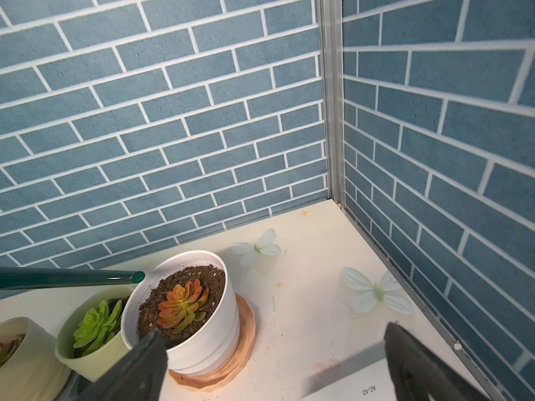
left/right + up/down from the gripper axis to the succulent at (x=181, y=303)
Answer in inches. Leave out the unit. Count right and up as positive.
(-4.4, -5.3)
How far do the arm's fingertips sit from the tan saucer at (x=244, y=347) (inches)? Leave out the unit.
10.7
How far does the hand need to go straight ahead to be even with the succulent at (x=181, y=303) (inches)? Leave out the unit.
5.4
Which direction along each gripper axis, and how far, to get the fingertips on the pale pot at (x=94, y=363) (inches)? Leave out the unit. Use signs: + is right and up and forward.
(-8.5, -7.5, +4.0)
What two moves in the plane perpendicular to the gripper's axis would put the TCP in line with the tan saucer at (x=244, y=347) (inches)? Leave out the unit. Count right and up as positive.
(-1.5, -8.9)
